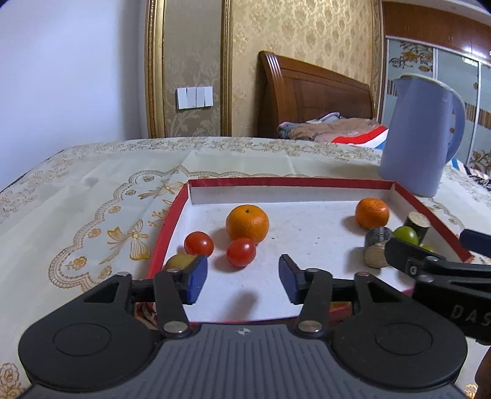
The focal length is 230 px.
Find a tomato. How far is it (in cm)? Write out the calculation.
Pixel: (198, 243)
Opposite edges: (184, 241), (213, 245)
Span in the image = sqrt((213 - 184)^2 + (245 - 241)^2) = 29 px
Physical span ≈ 2.7 cm
Distance = focal length * physical span / span in the image = 230 * 2.7 / 29 = 21.4 cm
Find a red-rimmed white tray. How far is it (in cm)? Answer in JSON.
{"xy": [314, 226], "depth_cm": 26.0}
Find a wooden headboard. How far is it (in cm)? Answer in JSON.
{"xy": [302, 92], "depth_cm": 126.4}
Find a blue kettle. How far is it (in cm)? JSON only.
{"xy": [423, 139], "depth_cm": 31.9}
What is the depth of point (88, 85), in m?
0.63
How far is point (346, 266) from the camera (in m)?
0.20
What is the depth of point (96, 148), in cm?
56.0
